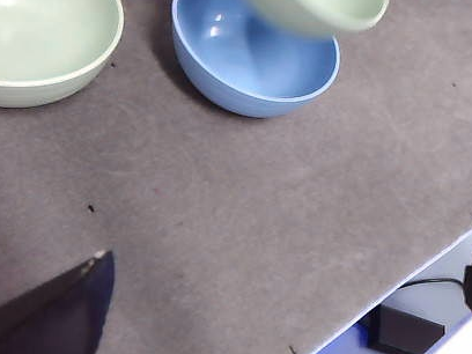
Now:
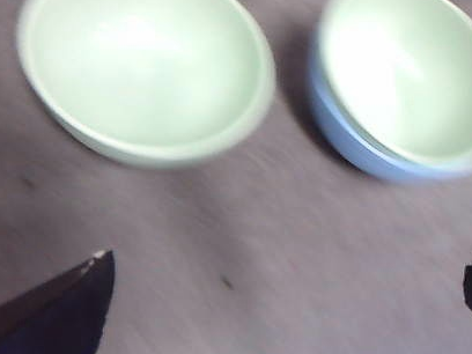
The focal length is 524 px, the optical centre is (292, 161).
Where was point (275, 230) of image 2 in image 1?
[139, 161]
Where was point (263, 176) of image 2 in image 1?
[128, 117]
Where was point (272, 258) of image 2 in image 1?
[135, 183]
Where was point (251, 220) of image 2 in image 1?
[116, 153]
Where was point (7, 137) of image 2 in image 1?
out of view
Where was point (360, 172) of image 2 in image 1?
[223, 114]
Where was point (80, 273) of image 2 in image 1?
on the gripper
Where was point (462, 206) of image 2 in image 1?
[318, 141]
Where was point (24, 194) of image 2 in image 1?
out of view
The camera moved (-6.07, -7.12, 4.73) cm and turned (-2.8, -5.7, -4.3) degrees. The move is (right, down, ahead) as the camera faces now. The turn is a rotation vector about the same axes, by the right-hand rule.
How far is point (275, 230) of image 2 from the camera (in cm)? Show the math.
Same point in image 1: (139, 161)
Lens distortion: small
Without the rotation = (139, 161) rotated by (2.8, 5.7, 4.3) degrees = (195, 126)
Parallax in y = 126 - 230 = -104 px
Pixels from centre = 126 - 161 = -35 px
Depth = (focal length * move down - pixels from centre * move ahead) / parallax = (524 * (-7.12) - (-35) * 4.73) / (-104) = (-3730.88 - (-165.55)) / (-104) = -3565.33 / (-104) = 34.3 cm
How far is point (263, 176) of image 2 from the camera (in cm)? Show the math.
Same point in image 1: (128, 117)
Lens distortion: small
Without the rotation = (128, 117) rotated by (2.8, 5.7, 4.3) degrees = (187, 82)
Parallax in y = 82 - 176 = -94 px
Pixels from centre = 82 - 161 = -79 px
Depth = (focal length * move down - pixels from centre * move ahead) / parallax = (524 * (-7.12) - (-79) * 4.73) / (-94) = (-3730.88 - (-373.67)) / (-94) = -3357.21 / (-94) = 35.7 cm
